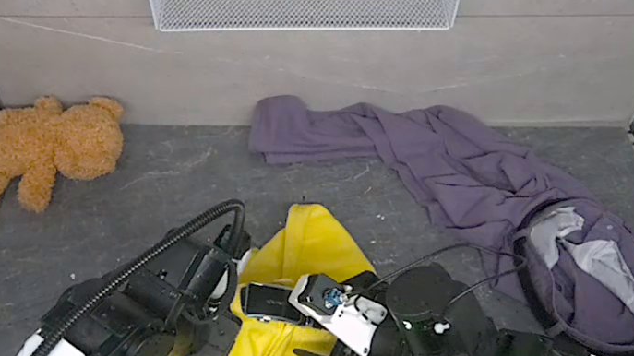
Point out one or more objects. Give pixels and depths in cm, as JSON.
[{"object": "brown teddy bear", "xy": [31, 145], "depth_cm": 107.6}]
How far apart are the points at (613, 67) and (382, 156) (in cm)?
43.3
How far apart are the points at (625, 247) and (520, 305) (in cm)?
18.5
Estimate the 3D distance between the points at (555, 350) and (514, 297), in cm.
45.8
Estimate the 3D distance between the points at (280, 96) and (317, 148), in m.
0.118
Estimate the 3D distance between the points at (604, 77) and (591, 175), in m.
0.177
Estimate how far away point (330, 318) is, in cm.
61.4
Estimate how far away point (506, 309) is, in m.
0.992
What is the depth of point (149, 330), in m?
0.519
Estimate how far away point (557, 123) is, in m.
1.241
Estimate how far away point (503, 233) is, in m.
1.027
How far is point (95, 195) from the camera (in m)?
1.136
